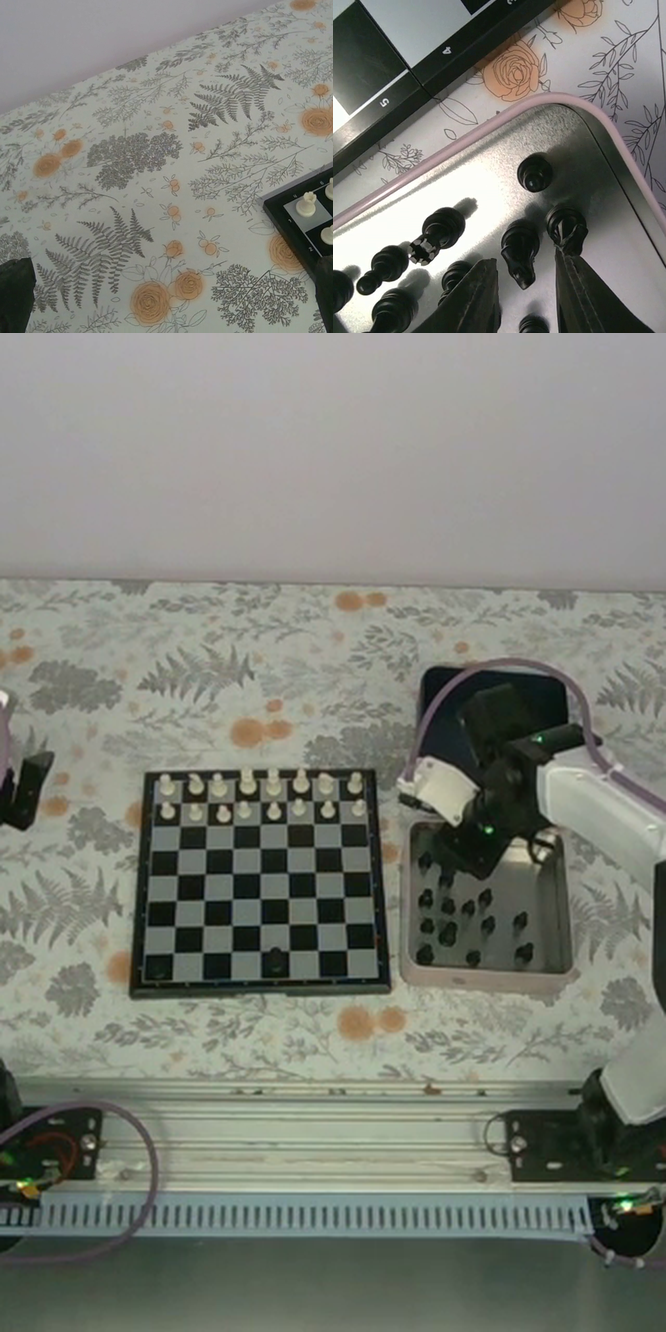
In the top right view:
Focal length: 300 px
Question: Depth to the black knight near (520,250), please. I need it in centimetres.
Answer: 12.3 centimetres

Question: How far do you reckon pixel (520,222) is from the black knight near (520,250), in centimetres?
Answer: 1.9 centimetres

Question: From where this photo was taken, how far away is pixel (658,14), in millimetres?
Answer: 121 millimetres

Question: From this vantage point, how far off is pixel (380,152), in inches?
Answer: 5.8 inches

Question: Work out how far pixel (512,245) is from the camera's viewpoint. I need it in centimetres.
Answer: 12.6 centimetres

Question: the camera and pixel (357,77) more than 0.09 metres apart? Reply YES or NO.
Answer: YES

